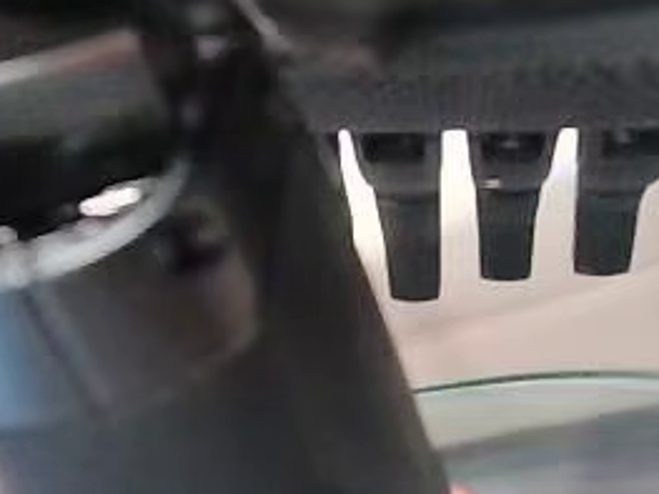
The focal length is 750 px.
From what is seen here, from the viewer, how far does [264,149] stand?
5.9cm

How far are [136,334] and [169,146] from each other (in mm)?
13

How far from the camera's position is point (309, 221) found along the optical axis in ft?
0.208

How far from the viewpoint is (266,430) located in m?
0.061

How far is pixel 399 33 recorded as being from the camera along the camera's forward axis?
1.97 inches

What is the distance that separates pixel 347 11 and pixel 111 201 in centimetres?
2.4

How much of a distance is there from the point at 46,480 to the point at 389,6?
0.043 meters

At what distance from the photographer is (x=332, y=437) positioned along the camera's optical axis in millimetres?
67

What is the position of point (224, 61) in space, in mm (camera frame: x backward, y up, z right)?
(-57, 13, -7)

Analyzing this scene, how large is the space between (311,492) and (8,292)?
0.099ft

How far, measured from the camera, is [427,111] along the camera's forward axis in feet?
0.259

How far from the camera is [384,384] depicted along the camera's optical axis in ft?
0.243

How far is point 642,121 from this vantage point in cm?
8.3

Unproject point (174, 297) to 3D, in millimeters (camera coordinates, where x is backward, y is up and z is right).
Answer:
(-54, -4, -11)

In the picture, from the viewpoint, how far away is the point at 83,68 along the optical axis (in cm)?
5.2

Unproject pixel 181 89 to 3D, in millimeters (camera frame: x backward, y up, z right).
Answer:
(-54, 10, -10)
